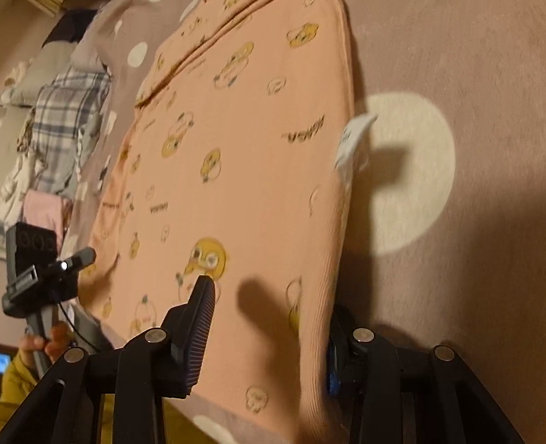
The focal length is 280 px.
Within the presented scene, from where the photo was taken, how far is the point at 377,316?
0.299ft

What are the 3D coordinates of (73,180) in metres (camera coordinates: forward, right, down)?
(0.684, -0.586, -0.121)

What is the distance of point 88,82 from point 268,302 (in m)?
1.127

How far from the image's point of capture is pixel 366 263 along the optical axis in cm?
9.8

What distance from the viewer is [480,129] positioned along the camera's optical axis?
0.076 meters

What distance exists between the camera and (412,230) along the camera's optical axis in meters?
0.089

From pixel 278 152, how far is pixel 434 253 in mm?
86

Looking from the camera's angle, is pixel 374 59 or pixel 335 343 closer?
pixel 335 343

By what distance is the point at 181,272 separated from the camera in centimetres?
16.8

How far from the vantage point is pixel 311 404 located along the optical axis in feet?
0.261

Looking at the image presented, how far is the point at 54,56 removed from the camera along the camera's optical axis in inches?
34.10

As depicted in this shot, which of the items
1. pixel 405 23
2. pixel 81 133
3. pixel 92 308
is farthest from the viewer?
pixel 81 133

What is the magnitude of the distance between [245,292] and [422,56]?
0.133m

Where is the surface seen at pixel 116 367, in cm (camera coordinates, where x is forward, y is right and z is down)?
(6.5, -4.5, 4.3)

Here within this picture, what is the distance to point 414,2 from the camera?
3.97 inches

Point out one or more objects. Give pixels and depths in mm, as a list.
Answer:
- white label (351,142): 99 mm

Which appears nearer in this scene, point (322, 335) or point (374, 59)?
point (322, 335)

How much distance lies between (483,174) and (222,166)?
0.137m
